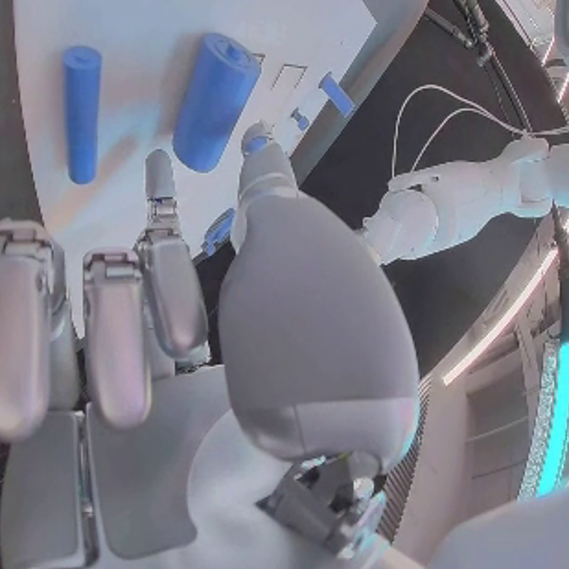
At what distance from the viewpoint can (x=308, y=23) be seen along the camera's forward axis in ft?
0.50

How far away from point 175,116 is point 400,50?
29.33 inches

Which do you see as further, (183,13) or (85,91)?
(183,13)

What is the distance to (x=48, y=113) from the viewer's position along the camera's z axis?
5.6 cm

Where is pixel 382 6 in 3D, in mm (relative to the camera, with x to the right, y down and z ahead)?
(156, -280, 242)

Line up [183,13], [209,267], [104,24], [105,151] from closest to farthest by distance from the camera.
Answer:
[104,24]
[183,13]
[105,151]
[209,267]

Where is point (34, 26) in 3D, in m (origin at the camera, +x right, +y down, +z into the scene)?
(-0.073, -0.062, 0.030)

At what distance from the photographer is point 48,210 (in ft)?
0.29

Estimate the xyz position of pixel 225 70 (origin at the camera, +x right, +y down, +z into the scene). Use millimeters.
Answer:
(-23, -77, 93)

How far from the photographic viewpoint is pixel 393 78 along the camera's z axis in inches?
23.85

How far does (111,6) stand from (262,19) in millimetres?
97

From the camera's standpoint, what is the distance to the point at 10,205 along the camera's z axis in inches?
2.61

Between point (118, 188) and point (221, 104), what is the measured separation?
0.08m

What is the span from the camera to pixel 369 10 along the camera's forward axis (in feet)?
0.72

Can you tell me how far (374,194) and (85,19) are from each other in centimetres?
84.5

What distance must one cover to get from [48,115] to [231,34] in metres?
0.10

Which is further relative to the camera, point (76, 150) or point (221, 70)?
point (221, 70)

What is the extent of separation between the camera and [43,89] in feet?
0.15

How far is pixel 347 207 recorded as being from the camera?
2.770 feet

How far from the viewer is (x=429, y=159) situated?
2.212 ft

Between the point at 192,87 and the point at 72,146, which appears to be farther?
the point at 192,87

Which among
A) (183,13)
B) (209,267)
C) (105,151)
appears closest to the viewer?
(183,13)

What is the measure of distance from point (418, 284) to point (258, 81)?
99.3 cm
